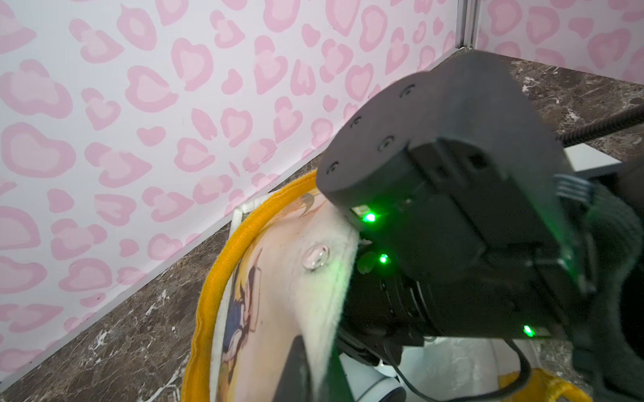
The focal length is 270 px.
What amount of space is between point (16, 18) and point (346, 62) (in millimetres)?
456

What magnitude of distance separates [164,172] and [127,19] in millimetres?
205

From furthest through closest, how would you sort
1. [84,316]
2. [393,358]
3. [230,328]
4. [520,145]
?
[84,316] → [393,358] → [230,328] → [520,145]

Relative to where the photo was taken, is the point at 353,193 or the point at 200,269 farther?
the point at 200,269

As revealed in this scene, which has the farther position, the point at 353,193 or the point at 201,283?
the point at 201,283

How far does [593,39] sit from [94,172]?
85.2cm

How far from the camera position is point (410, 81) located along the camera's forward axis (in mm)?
98

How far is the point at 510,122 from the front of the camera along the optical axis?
77 mm

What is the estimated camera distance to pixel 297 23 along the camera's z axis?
1.430 feet

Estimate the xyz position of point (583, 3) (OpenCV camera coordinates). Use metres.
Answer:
(0.447, -0.316, 0.469)

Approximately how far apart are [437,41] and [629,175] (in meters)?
0.632

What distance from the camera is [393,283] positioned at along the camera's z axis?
5.80 inches

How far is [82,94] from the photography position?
1.097 feet

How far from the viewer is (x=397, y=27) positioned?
0.543 m

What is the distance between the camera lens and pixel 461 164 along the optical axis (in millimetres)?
72

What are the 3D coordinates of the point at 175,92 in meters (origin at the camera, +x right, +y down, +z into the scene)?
(-0.220, -0.152, 0.391)

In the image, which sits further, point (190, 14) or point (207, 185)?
point (207, 185)

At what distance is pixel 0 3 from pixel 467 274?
0.479m

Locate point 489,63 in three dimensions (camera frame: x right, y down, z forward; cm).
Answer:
(4.9, -3.8, 8.0)

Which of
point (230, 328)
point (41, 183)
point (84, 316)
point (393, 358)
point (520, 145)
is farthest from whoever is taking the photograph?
point (84, 316)

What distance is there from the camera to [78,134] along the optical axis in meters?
0.352

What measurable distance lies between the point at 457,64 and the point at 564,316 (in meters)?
0.086

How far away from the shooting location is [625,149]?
366mm
